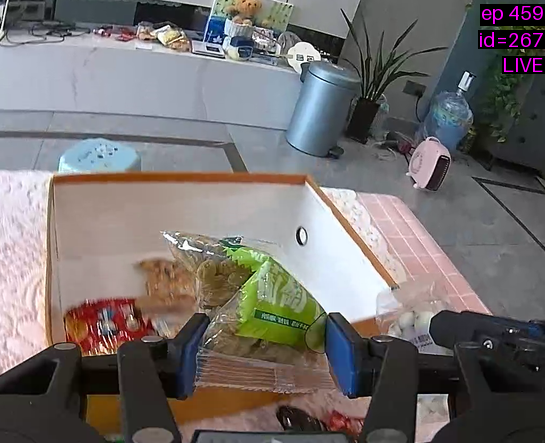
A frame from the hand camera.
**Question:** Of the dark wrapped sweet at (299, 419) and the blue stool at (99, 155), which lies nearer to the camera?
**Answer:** dark wrapped sweet

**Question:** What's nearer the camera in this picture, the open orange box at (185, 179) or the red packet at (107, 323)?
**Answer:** red packet

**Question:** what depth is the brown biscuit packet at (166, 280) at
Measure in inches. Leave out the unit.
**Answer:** 15.5

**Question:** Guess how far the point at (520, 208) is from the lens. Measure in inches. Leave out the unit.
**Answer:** 84.0

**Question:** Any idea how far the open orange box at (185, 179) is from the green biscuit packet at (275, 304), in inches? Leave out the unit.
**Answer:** 11.3

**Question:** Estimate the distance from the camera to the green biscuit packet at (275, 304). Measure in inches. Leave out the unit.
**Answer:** 5.1

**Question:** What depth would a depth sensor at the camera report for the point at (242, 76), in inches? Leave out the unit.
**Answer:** 64.7

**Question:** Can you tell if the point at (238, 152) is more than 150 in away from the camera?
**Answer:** No.

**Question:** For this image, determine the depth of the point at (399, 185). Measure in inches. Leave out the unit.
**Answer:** 70.4

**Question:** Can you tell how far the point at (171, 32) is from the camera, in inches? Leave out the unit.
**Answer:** 60.9

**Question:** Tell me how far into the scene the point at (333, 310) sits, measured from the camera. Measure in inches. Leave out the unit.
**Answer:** 16.9

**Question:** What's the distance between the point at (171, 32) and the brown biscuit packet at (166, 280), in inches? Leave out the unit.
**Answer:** 58.5

